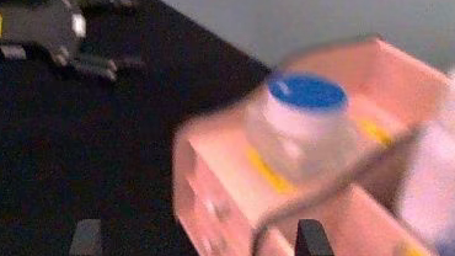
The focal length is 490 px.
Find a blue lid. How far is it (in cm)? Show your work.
Location: (306, 92)
Edges: (269, 92), (343, 92)
Size in pixels = 343 − 269 = 74 px
Physical size ≈ 4.9 cm
Distance from the camera = focal length × physical size / size in pixels = 490 × 4.9 / 74 = 32.4 cm
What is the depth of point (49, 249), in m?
0.379
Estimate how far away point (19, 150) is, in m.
0.487
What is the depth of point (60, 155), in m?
0.481
